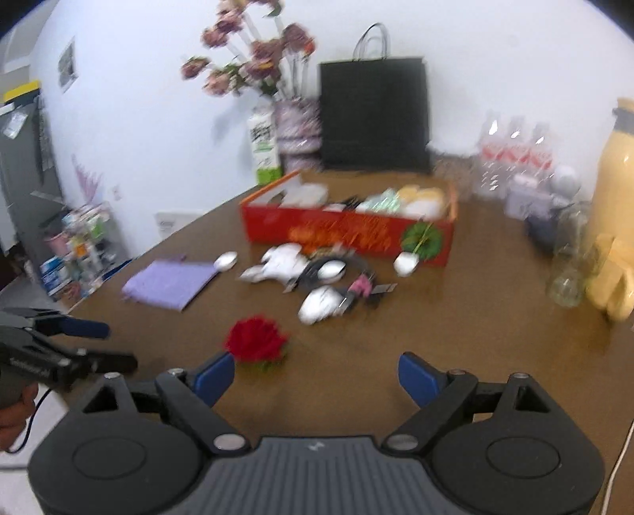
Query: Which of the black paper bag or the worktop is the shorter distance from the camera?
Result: worktop
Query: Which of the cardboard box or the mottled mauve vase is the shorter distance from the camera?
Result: cardboard box
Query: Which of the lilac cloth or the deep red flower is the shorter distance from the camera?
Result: deep red flower
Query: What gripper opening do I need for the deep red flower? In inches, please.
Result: 2.4
